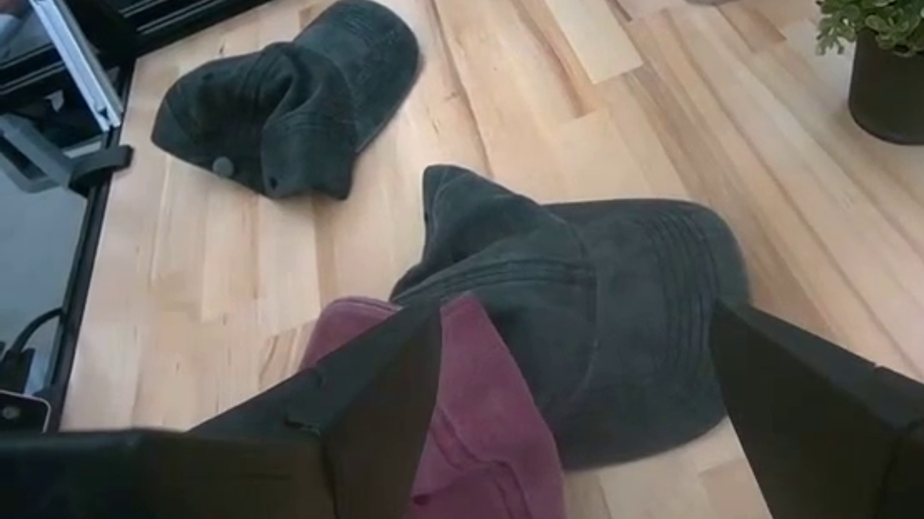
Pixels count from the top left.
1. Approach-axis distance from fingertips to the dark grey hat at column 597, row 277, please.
around 6.0 in
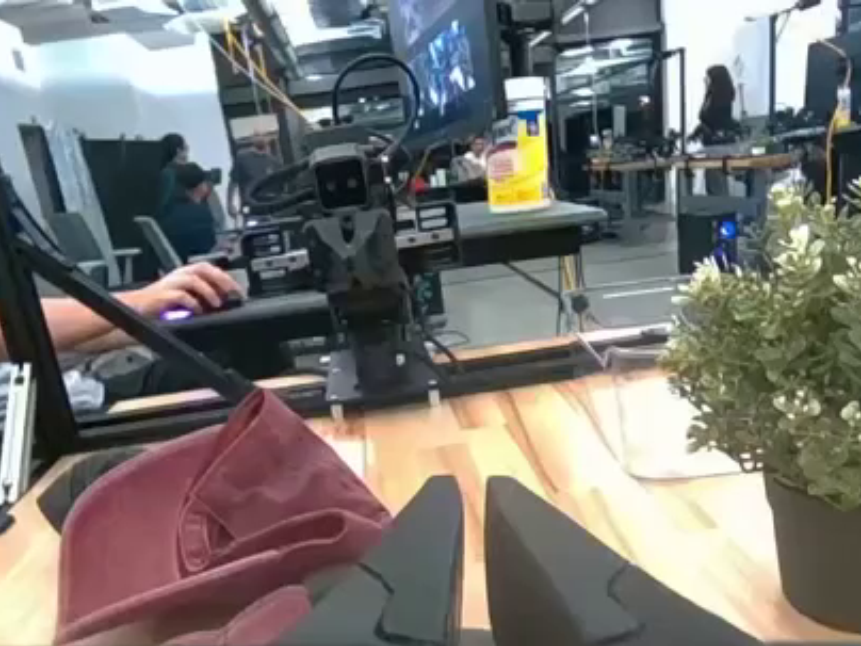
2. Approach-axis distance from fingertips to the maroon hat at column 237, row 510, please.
around 12.5 in
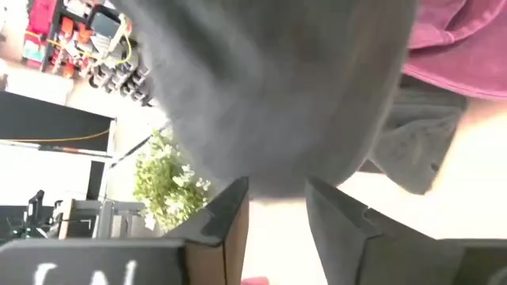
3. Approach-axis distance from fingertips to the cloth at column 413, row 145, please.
around 6.0 in
